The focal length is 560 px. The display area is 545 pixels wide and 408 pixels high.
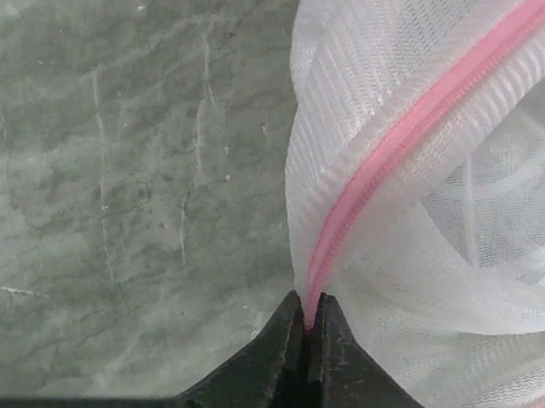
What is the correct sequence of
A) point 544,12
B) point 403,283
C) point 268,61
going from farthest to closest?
point 268,61
point 403,283
point 544,12

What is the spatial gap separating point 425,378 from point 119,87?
0.14 metres

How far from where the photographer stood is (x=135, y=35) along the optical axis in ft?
0.56

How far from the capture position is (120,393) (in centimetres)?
19.3

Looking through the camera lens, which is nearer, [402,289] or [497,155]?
[402,289]

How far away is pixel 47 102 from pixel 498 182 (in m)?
0.14

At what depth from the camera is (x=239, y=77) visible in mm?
180

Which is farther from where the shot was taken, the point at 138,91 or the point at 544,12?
the point at 138,91

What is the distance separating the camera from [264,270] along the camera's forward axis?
7.67 inches

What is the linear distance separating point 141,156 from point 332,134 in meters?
0.07

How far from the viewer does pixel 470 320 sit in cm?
17.1

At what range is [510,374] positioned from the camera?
0.18 metres

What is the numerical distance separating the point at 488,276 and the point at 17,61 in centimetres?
15.4

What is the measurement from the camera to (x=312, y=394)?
0.266 feet

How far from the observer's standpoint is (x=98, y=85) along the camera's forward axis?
0.566 feet

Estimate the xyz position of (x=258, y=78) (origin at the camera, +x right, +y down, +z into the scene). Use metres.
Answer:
(-0.004, -0.039, 0.181)

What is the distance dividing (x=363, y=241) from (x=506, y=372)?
0.290ft

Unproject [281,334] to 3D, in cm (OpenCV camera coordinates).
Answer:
(0.2, 2.5, 10.8)

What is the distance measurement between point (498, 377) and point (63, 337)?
5.70 inches

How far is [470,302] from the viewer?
0.17 metres

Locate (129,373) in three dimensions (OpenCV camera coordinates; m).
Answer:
(-0.048, 0.057, 0.193)

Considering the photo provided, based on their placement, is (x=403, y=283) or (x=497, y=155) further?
(x=497, y=155)

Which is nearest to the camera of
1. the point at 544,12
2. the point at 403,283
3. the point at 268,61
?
the point at 544,12
